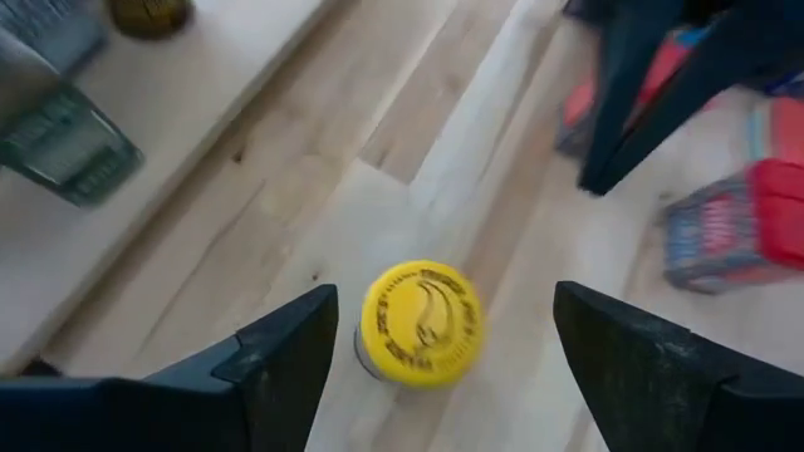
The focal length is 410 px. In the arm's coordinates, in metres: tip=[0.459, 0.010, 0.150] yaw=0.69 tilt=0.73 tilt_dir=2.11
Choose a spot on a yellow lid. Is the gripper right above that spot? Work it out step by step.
Yellow lid: at (422, 313)
Spot straight below the gripper: (416, 325)
Error right in the picture ~ 0.002 m
Error up in the picture ~ 0.004 m
Picture right, in the arm's axes = (cos(yaw), sin(yaw)) = (cos(0.69), sin(0.69)) = (0.771, 0.637)
Picture up, in the arm's axes = (-sin(yaw), cos(yaw)) = (-0.637, 0.771)
Move = error right * picture right + error up * picture up = 0.002 * (0.771, 0.637) + 0.004 * (-0.637, 0.771) = (-0.001, 0.004) m
New position = tip + move = (0.459, 0.010) + (-0.001, 0.004) = (0.458, 0.014) m
Length of the move = sqrt((-0.001)**2 + 0.004**2) = 0.004 m
Lined up (within 0.02 m)? 0.004 < 0.02, so yes
